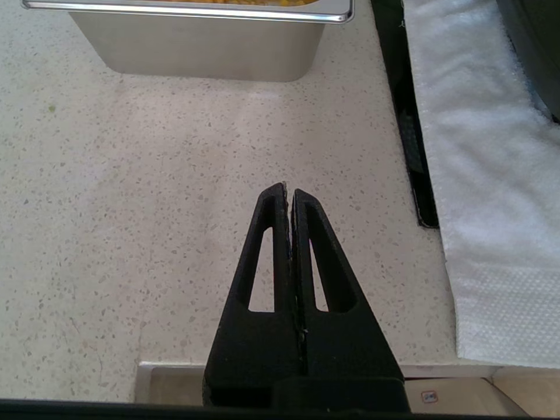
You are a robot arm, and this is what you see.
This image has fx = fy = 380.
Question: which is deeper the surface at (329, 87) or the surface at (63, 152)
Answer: The surface at (329, 87) is farther.

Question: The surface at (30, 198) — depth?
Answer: 30.5 cm, roughly.

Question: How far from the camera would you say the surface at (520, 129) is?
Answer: Somewhere near 34.5 cm.

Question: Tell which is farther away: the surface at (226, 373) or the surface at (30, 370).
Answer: The more distant is the surface at (30, 370).

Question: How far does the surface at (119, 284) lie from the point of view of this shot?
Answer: That's 27.8 cm.

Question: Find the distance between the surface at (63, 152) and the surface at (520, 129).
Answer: My estimate is 40.4 cm.

